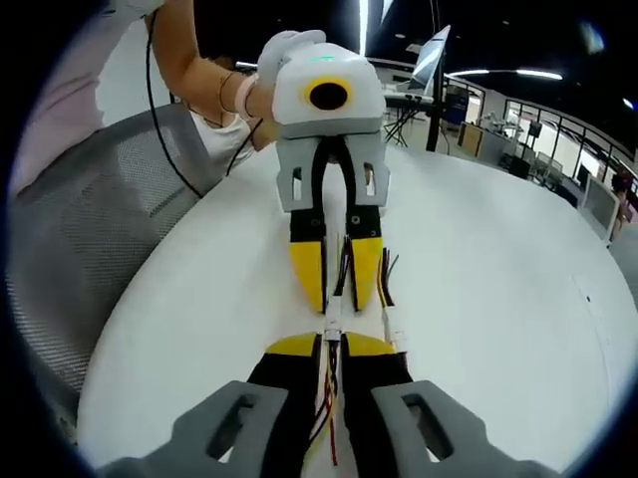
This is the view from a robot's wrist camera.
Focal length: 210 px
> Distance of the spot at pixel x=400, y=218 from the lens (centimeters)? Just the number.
23.8
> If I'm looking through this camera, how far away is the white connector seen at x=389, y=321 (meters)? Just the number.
0.134
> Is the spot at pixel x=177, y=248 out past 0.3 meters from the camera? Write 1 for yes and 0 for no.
0
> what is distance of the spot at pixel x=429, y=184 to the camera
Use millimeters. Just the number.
325
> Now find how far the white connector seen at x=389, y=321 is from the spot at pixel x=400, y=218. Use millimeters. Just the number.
141
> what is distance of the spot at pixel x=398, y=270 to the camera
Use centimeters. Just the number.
17.7
